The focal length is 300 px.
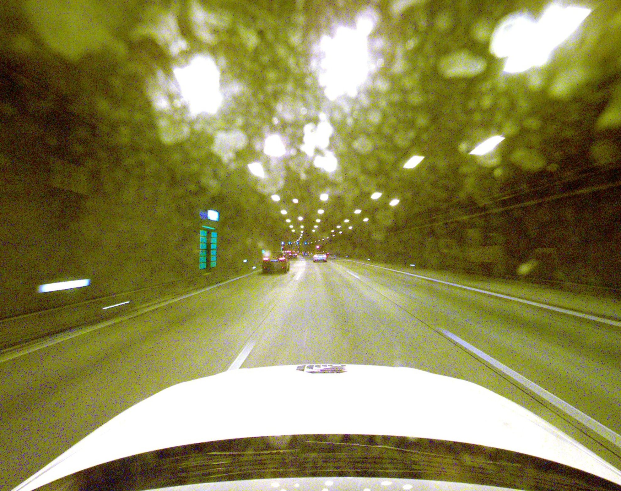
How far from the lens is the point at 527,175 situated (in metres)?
12.8

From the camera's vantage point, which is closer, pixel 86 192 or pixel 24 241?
pixel 24 241

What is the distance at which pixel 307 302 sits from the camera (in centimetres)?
922

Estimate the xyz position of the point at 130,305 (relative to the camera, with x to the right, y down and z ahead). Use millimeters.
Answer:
(-5053, 1658, 8644)

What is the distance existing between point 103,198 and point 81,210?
944 mm

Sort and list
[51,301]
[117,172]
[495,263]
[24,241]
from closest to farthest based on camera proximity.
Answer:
[24,241]
[51,301]
[117,172]
[495,263]

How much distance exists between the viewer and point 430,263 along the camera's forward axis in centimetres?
2566

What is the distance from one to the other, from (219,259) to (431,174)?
13859mm

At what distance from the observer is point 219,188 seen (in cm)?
1745

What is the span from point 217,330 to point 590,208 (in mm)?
13194

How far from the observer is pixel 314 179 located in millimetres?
15389

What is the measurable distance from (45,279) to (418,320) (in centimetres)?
852

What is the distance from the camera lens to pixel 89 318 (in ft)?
23.4

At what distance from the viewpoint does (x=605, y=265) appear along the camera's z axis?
10.1 m

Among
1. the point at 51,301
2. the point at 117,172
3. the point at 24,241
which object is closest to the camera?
the point at 24,241

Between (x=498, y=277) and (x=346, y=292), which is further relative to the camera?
(x=498, y=277)

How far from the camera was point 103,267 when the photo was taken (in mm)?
9132

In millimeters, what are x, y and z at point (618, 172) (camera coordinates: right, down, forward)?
(10111, -2358, 9778)

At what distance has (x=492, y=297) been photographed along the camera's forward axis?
30.8ft

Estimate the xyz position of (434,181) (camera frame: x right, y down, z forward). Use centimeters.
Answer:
(622, -314, 1508)

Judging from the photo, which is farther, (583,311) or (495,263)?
(495,263)

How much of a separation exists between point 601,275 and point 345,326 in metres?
10.2

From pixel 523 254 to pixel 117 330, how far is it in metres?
16.2
